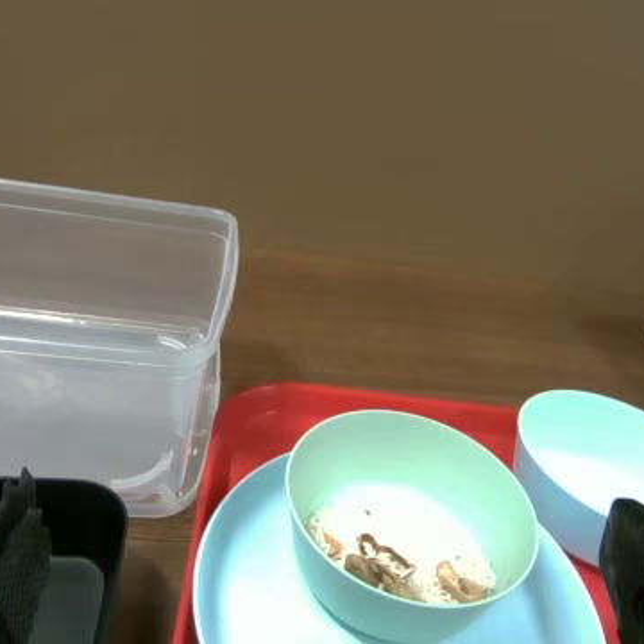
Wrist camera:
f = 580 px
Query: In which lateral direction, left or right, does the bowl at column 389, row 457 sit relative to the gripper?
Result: right
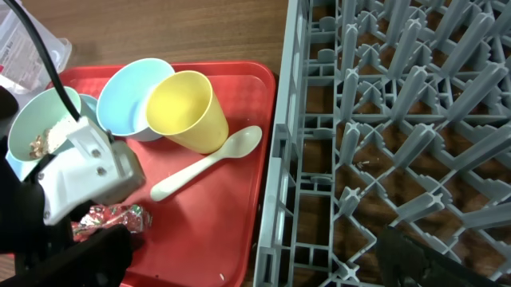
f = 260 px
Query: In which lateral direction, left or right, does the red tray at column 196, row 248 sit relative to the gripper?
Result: left
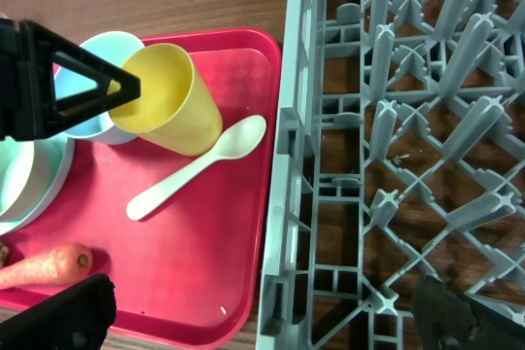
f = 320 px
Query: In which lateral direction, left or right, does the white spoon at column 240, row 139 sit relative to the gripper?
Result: left
